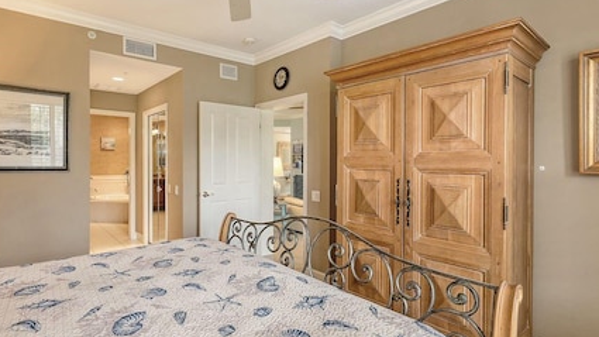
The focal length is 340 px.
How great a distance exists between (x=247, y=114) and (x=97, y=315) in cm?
338

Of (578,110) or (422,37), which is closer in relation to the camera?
(578,110)

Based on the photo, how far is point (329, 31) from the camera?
11.7ft

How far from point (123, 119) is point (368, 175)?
607 cm

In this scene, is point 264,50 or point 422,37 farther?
point 264,50

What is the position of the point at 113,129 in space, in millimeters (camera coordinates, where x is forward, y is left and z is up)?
(6749, 4007, 842)

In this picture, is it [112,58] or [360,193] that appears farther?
[112,58]

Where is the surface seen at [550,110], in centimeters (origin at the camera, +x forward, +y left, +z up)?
(245, -165, 39)

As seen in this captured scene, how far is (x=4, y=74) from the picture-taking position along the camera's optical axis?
107 inches

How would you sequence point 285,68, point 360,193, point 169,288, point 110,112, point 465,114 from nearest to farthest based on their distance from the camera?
point 169,288, point 465,114, point 360,193, point 285,68, point 110,112

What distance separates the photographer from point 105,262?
5.88 ft

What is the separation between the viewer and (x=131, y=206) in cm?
531

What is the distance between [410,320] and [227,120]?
3.37 metres

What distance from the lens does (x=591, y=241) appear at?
7.63 feet

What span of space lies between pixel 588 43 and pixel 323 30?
2134 millimetres

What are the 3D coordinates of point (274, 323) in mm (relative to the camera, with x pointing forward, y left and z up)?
(1214, 102, -561)

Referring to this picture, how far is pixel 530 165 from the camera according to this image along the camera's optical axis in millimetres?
2492

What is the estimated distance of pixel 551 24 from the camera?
2.46 m

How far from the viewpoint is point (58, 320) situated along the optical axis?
113 cm

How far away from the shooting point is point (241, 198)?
14.2 ft

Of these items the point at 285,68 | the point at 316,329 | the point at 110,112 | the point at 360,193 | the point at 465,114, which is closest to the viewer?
the point at 316,329

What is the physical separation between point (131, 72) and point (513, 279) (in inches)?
171

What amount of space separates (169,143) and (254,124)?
1138 millimetres
